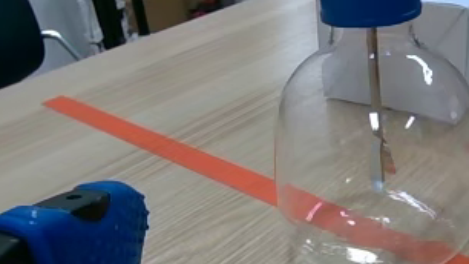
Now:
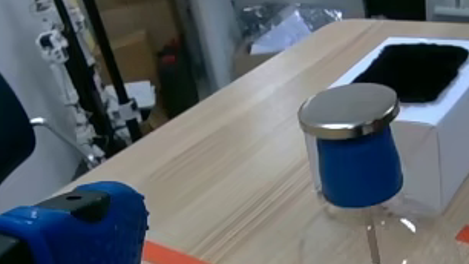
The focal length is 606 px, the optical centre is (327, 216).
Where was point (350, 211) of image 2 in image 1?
[350, 34]
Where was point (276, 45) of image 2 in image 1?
hidden
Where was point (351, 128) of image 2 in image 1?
out of view
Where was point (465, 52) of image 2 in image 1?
out of view
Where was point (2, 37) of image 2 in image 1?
out of view
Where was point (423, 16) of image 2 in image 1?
hidden
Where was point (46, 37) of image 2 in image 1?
out of view
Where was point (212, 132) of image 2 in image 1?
[221, 37]
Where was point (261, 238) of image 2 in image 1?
[253, 129]
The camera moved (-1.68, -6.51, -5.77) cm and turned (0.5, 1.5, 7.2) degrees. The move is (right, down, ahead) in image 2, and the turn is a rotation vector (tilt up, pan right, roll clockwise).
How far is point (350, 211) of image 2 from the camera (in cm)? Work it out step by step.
Match in image 1: (350, 34)
Lens distortion: small
Without the rotation = (350, 34) rotated by (-0.5, -1.5, -7.2) degrees = (312, 39)
Parallax in y = 39 - 211 = -172 px
Pixels from centre = 39 - 216 = -177 px
Depth = (focal length · move down - pixels from centre · move ahead) / parallax = (606 · (-6.51) - (-177) · (-5.77)) / (-172) = (-3945.06 - 1021.29) / (-172) = -4966.35 / (-172) = 28.9 cm
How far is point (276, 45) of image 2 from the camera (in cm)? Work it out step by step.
Match in image 1: hidden, so can't triangulate
Estimated depth ≈ 231.3 cm
